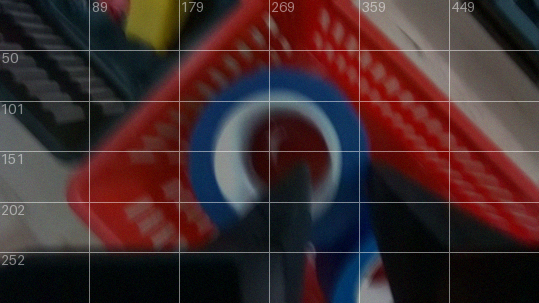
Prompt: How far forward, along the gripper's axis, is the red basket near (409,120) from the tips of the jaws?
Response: Roughly 0.033 m

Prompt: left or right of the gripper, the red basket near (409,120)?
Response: Right

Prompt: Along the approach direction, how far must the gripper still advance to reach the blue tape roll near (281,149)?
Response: Roughly 0.050 m

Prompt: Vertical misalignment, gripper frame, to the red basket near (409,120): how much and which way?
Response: Up: 0.005 m

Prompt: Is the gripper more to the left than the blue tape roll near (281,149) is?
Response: No

